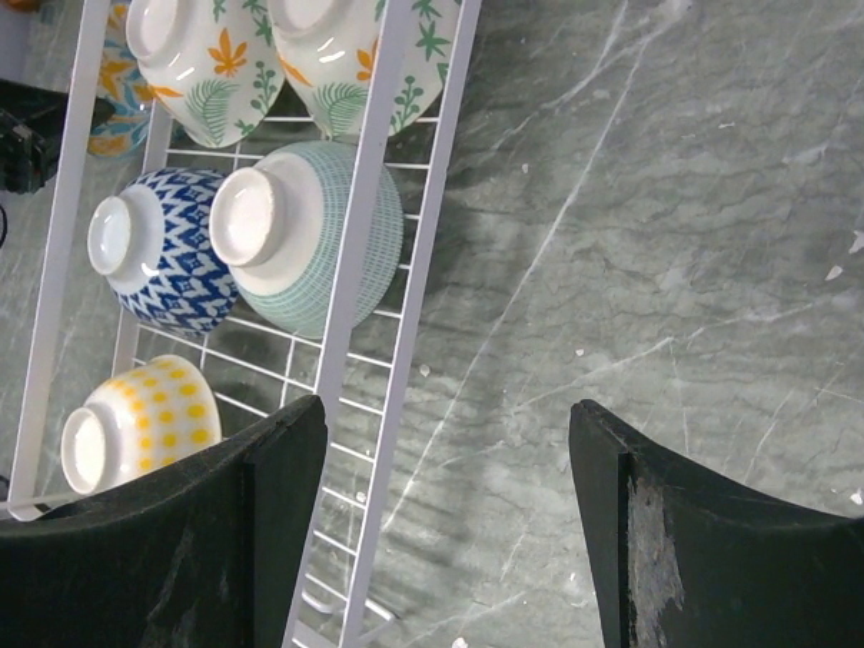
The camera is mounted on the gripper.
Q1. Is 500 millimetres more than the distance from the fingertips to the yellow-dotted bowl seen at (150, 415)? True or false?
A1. True.

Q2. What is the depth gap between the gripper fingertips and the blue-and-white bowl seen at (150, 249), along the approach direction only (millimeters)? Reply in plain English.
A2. Ignoring sideways offset, the blue-and-white bowl seen at (150, 249) is ahead of the fingertips along the gripper's axis by 171 millimetres.

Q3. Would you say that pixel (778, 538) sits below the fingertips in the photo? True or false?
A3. True.

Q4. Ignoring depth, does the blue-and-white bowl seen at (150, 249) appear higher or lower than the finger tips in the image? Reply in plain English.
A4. The blue-and-white bowl seen at (150, 249) is higher in the image.

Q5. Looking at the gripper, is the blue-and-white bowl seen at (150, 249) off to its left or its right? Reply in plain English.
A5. The lateral correction needed for the blue-and-white bowl seen at (150, 249) is to the left.

